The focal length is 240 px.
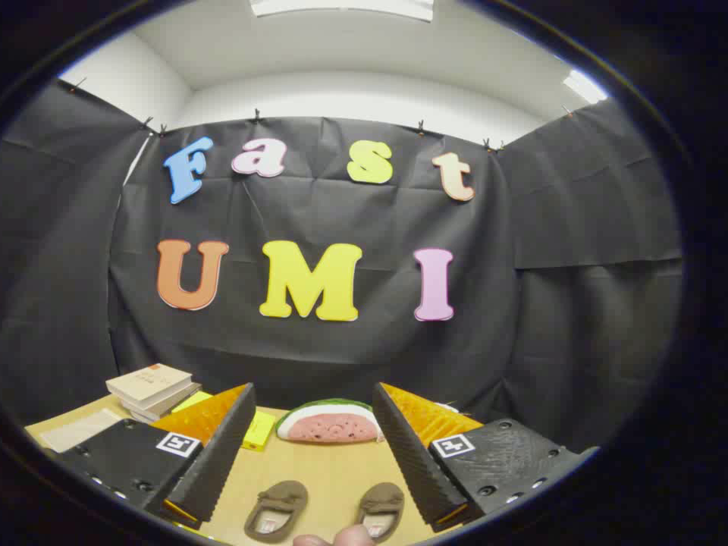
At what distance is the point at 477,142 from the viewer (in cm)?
103.7

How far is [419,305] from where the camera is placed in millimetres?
886

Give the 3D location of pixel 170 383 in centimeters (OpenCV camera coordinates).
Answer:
(-55.8, 38.5, 47.8)

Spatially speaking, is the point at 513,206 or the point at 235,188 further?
the point at 513,206

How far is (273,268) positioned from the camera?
819mm

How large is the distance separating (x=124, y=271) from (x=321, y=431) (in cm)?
104.4

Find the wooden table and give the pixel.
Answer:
(318, 474)

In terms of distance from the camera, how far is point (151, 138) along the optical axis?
69.5cm

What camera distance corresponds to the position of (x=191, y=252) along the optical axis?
0.776 m

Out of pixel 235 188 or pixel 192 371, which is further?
pixel 235 188

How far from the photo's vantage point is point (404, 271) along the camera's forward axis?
2.929ft

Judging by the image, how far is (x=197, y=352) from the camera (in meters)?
0.716

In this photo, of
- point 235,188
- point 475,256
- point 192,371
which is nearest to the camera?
point 192,371

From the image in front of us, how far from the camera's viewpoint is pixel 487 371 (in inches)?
34.71

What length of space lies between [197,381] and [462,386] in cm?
108.6

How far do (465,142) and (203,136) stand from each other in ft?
4.354

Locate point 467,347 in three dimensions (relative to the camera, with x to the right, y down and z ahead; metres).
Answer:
(0.438, 0.343, 0.899)

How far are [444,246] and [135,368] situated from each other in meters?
1.487
